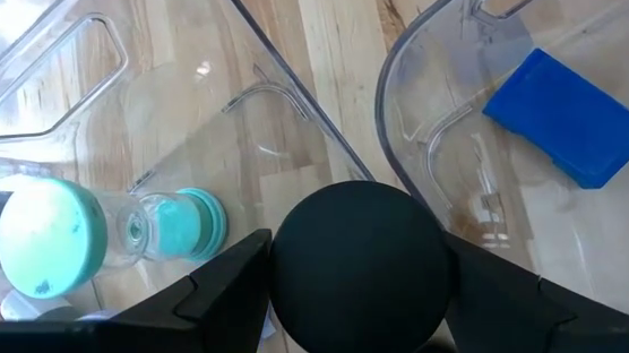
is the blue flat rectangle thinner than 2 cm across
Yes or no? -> No
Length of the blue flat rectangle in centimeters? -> 6.4
